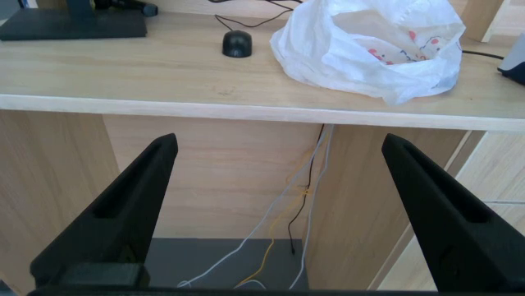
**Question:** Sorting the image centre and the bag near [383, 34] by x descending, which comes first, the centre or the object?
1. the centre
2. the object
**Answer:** 2.

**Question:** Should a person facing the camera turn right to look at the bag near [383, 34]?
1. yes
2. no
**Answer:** 2.

